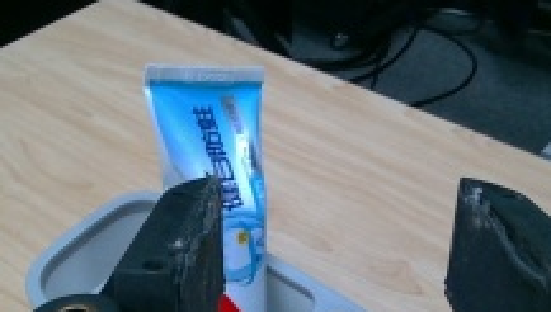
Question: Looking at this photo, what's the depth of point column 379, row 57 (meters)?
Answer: About 1.80 m.

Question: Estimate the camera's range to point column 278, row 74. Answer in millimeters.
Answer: About 543 mm.

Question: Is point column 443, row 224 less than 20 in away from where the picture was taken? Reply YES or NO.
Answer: YES.

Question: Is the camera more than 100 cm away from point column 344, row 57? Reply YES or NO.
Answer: YES.

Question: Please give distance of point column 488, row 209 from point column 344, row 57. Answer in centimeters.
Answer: About 177 cm.

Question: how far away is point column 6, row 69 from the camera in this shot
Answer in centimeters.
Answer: About 57 cm.

